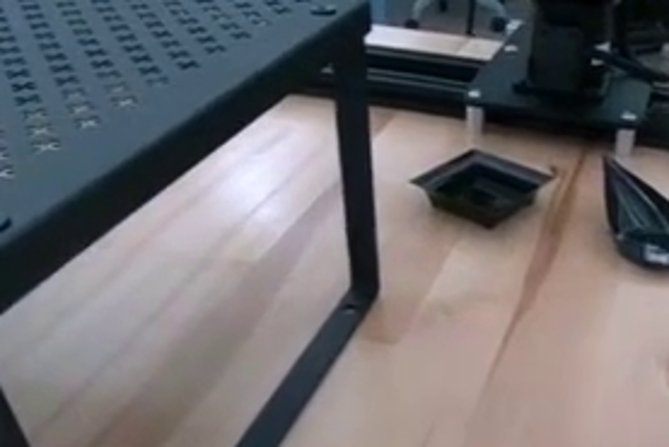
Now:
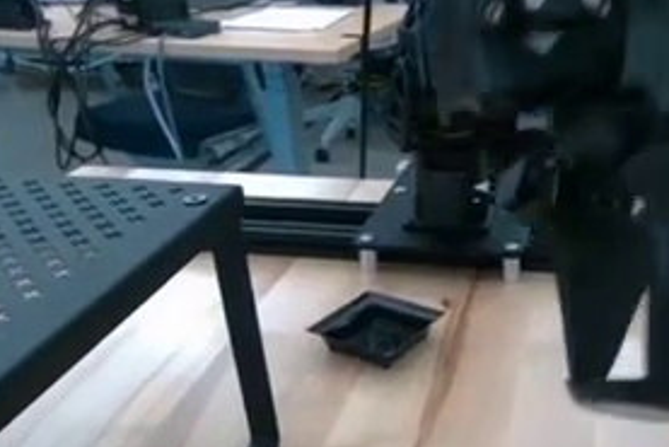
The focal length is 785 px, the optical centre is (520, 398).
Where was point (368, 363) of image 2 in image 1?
[470, 222]
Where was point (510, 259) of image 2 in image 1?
[625, 130]
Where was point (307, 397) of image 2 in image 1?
[408, 249]
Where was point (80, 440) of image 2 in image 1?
[182, 268]
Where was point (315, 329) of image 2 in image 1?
[417, 182]
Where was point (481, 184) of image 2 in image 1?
[603, 44]
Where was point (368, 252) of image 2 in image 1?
[475, 109]
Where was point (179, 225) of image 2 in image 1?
[307, 32]
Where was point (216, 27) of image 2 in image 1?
out of view
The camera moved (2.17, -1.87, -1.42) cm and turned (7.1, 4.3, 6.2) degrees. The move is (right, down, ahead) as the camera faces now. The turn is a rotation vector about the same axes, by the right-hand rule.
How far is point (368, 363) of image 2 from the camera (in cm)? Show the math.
Same point in image 1: (470, 222)
Lens distortion: small
Corrected for the turn = (470, 222) rotated by (-7.1, -4.3, -6.2) degrees = (399, 330)
Disparity in y = 330 - 363 = -33 px
Pixels from centre = 330 - 398 = -68 px
Depth = (focal length * move down - pixels from centre * move ahead) / disparity = (785 * (-1.87) - (-68) * (-1.42)) / (-33) = (-1467.95 - 96.56) / (-33) = -1564.51 / (-33) = 47.4 cm
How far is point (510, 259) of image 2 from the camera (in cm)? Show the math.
Same point in image 1: (625, 130)
Lens distortion: small
Corrected for the turn = (625, 130) rotated by (-7.1, -4.3, -6.2) degrees = (540, 230)
Disparity in x = 540 - 510 = 30 px
Pixels from centre = 540 - 520 = 20 px
Depth = (focal length * move right - pixels from centre * move ahead) / disparity = (785 * 2.17 - 20 * (-1.42)) / 30 = (1703.45 - (-28.4)) / 30 = 1731.85 / 30 = 57.7 cm
